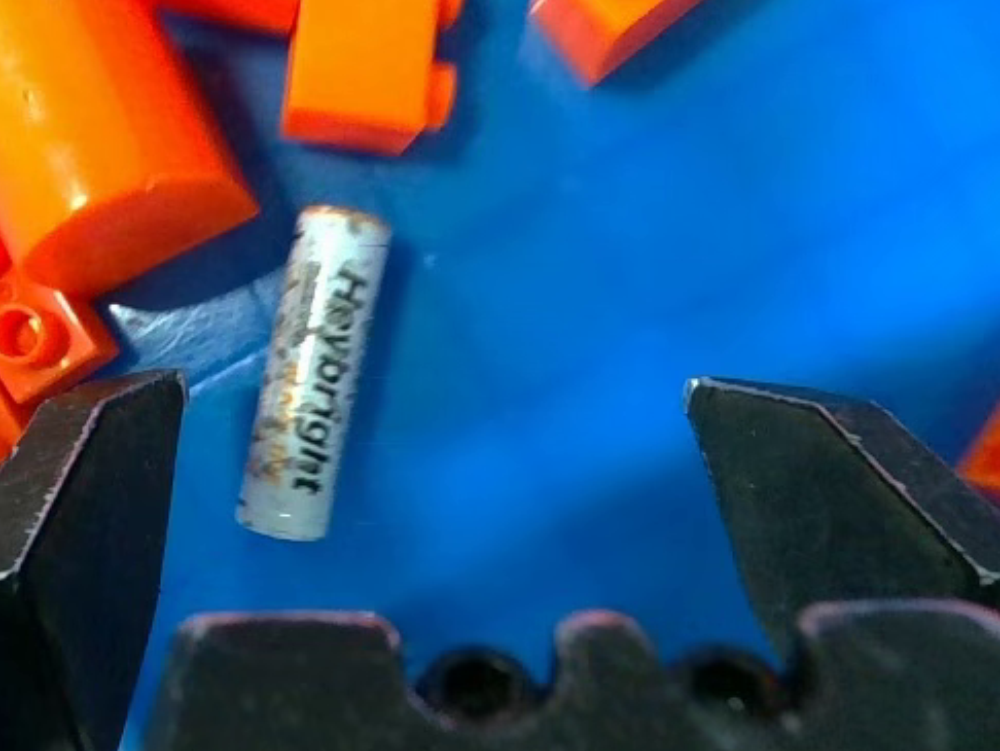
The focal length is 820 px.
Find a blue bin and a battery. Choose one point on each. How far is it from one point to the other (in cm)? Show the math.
Blue bin: at (721, 202), depth ≈ 12.1 cm
Battery: at (313, 373), depth ≈ 10.8 cm
Gap across the image ≈ 6.5 cm
Depth gap = 12.1 - 10.8 = 1.3 cm
Straight-line distance = sqrt(gap across the image^2 + depth gap^2) = sqrt(6.5^2 + 1.3^2) = 6.6 cm
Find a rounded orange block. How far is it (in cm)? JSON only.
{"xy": [87, 99], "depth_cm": 9.4}
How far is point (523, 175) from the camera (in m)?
0.121
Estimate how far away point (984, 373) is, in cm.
11.9
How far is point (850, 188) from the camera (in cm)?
12.1
